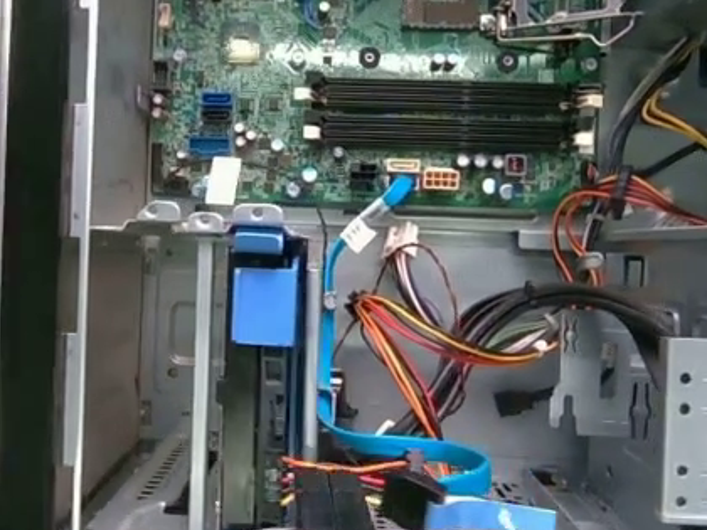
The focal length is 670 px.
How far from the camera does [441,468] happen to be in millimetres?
254

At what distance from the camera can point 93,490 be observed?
0.907 ft

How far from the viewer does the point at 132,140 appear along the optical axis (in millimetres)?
338

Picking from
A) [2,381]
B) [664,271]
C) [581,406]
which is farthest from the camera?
[581,406]

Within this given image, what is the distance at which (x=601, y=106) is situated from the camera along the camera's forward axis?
37.6 centimetres

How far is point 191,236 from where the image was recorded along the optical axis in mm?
232

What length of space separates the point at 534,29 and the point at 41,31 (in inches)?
10.26

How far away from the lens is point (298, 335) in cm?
23.6

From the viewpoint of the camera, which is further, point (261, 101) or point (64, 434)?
point (261, 101)

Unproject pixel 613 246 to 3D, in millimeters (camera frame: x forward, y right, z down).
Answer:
(344, 129, -10)

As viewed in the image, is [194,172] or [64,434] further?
[194,172]

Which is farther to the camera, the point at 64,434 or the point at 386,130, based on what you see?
the point at 386,130

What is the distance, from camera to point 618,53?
1.247ft

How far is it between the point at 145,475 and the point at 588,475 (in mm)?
236

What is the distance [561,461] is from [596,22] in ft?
0.786

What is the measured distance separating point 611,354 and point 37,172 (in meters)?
0.267

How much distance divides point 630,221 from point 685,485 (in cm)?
15.1

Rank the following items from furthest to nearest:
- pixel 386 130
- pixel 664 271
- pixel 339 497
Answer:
pixel 386 130
pixel 664 271
pixel 339 497

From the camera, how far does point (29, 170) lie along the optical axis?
0.206m

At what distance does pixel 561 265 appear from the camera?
0.359 metres

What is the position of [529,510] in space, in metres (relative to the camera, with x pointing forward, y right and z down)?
(0.179, 0.045, 0.064)

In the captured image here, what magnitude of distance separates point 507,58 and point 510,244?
4.03 inches

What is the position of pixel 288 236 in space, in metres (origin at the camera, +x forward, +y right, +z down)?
(0.227, -0.022, -0.010)
